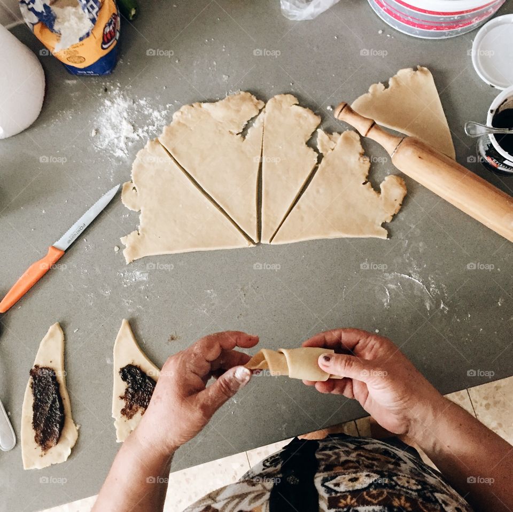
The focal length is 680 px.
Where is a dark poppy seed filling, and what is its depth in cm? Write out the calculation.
Pixel: (46, 407)
Opposite edges: (44, 366), (49, 449)
Apparent size = sqrt((49 - 44)^2 + (449 - 366)^2) = 83 px
Actual size: about 10.0 cm
Depth = focal length * actual size / apparent size = 680 * 10.0 / 83 = 81.9 cm
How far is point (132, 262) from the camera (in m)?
0.83
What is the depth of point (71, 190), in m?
0.84
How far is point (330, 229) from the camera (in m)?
0.81
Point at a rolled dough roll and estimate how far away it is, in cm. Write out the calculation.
Pixel: (292, 363)
Opposite edges: (249, 359), (342, 378)
Apparent size = sqrt((342 - 249)^2 + (378 - 359)^2) = 95 px
Actual size: about 9.6 cm
Depth = focal length * actual size / apparent size = 680 * 9.6 / 95 = 68.7 cm
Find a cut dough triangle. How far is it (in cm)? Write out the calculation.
Pixel: (222, 152)
Opposite edges: (202, 103), (255, 241)
Apparent size = sqrt((255 - 202)^2 + (241 - 103)^2) = 148 px
Actual size: about 18.0 cm
Depth = focal length * actual size / apparent size = 680 * 18.0 / 148 = 82.7 cm
